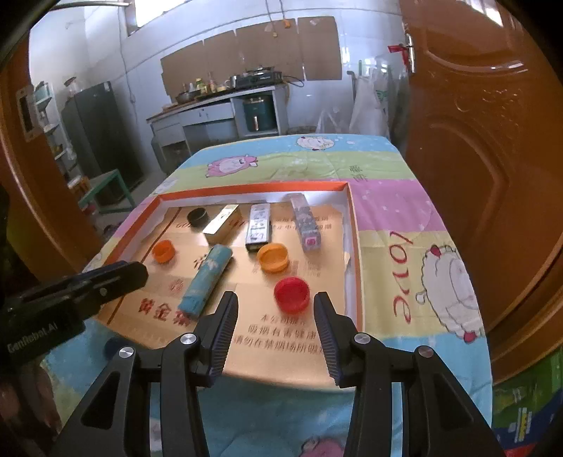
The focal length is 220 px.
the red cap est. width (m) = 0.030
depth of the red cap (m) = 0.178
